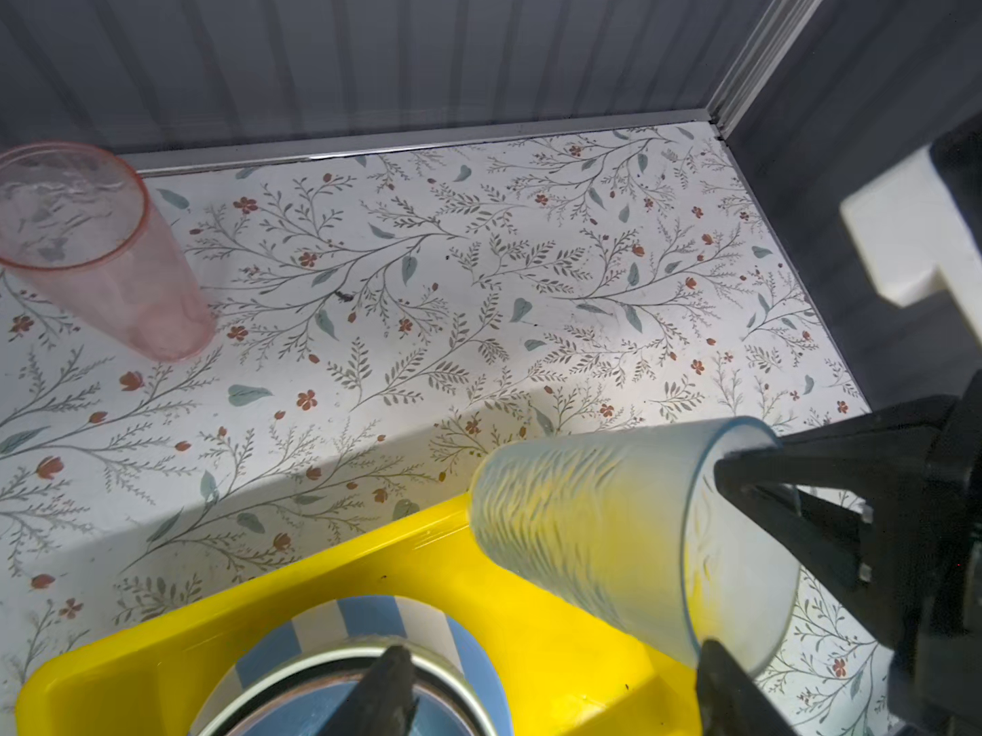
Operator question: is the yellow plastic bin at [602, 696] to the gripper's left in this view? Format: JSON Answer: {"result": false}
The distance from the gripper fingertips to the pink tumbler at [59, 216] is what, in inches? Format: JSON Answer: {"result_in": 15.5}
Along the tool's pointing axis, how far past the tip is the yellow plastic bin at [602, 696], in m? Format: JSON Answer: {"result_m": 0.178}
